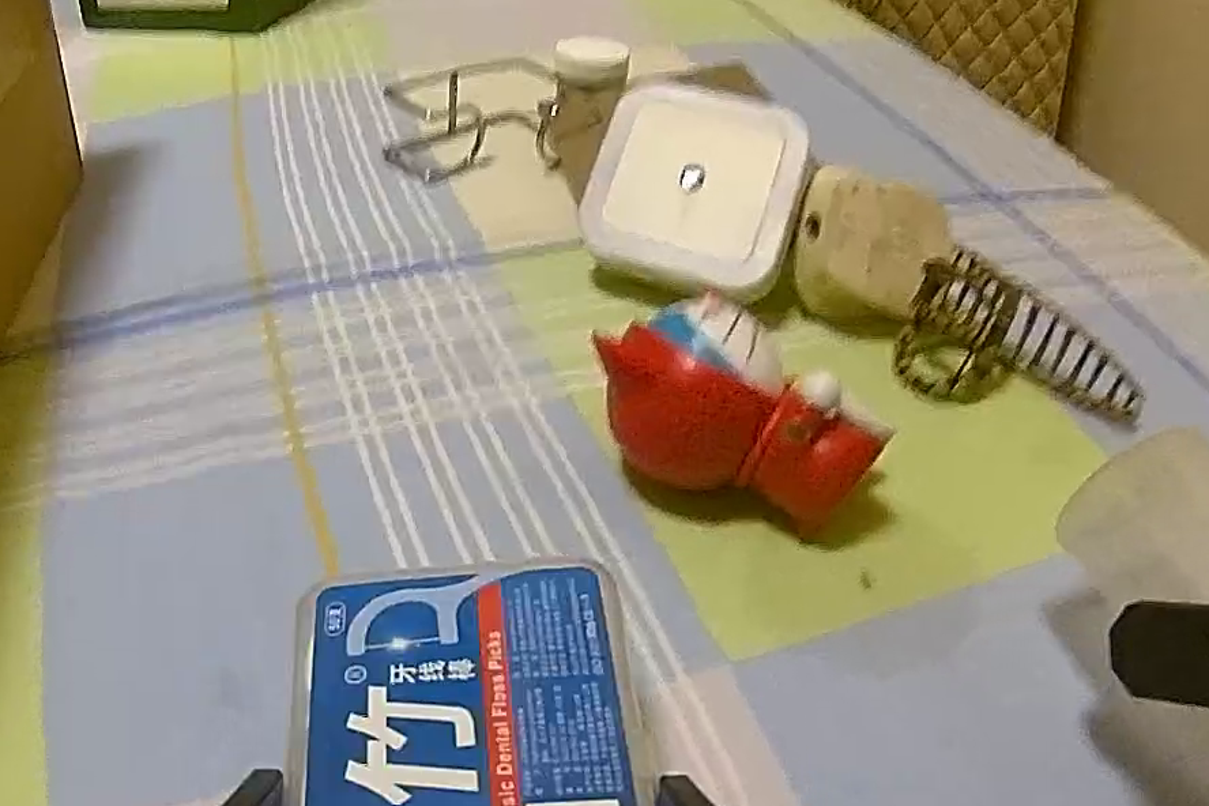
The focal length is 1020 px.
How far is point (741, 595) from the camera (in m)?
0.229
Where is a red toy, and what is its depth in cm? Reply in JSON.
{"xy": [701, 403], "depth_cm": 22.3}
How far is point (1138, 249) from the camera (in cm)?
34.9
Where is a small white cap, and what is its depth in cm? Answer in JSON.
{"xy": [580, 59], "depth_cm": 37.7}
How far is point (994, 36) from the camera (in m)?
0.739
